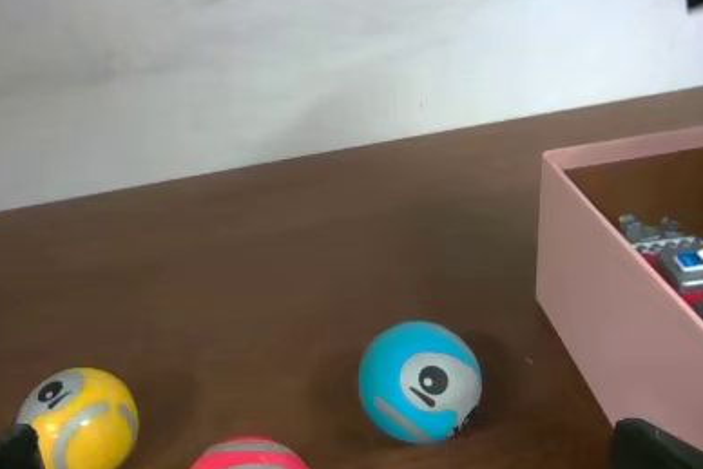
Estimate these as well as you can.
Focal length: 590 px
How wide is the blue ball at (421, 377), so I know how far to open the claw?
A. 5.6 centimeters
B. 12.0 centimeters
A
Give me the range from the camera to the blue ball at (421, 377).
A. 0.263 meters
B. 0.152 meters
A
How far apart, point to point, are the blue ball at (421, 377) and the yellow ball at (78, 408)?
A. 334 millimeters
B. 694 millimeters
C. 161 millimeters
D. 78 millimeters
C
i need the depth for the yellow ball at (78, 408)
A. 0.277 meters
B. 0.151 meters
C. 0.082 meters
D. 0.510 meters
A
